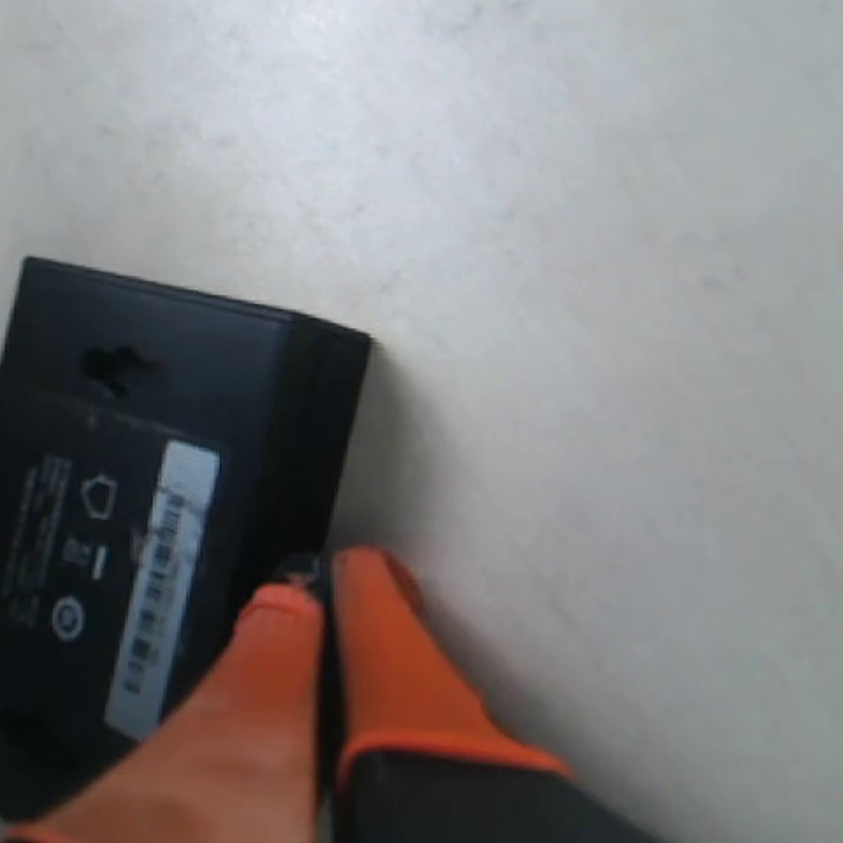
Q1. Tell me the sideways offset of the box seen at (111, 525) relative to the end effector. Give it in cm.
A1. Left 2.9 centimetres

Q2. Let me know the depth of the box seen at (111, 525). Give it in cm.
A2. Approx. 11.6 centimetres

